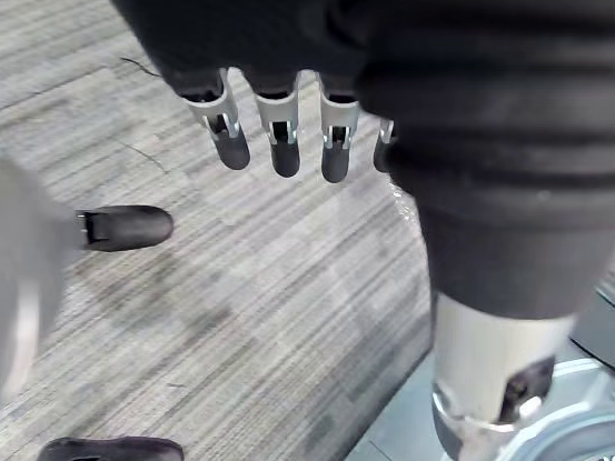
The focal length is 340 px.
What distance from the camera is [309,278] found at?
625 mm

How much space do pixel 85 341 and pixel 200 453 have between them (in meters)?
0.248

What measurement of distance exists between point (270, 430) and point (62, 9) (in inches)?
28.88

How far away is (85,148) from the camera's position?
0.516m

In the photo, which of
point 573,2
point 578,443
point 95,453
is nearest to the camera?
point 573,2

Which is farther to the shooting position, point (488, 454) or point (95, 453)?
point (95, 453)

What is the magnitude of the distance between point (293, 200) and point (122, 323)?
0.331 m

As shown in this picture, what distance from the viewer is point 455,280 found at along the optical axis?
0.067 metres

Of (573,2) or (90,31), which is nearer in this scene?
(573,2)

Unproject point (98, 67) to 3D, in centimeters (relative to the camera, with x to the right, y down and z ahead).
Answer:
(-31.1, -24.4, 52.7)

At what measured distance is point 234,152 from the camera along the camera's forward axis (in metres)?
0.155

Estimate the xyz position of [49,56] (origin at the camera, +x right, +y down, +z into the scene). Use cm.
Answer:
(-36.8, -25.0, 50.8)

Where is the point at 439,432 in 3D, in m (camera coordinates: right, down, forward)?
(0.059, 0.090, 0.144)

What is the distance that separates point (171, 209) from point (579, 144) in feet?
1.858

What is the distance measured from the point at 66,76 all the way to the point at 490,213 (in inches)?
24.96

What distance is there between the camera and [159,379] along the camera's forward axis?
53.1 centimetres

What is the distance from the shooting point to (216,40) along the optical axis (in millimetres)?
68

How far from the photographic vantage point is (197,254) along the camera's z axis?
1.838 feet

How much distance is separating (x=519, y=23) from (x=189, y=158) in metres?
0.574

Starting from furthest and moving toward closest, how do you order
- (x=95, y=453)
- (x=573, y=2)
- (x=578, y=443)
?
(x=95, y=453)
(x=578, y=443)
(x=573, y=2)

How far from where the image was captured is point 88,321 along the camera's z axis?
50.5 centimetres

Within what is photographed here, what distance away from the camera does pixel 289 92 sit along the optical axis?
16.2 centimetres

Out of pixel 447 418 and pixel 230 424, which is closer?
pixel 447 418
